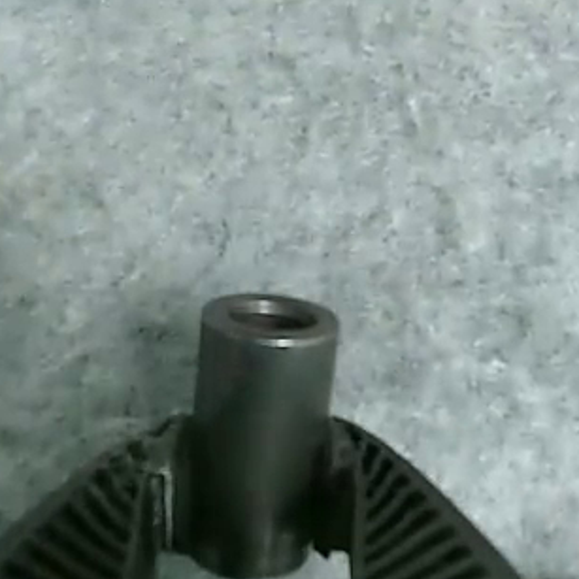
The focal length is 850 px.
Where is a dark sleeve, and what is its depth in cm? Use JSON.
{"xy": [266, 402], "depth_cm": 10.9}
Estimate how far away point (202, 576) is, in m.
0.14
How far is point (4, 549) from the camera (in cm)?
9.3
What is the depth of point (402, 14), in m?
0.20
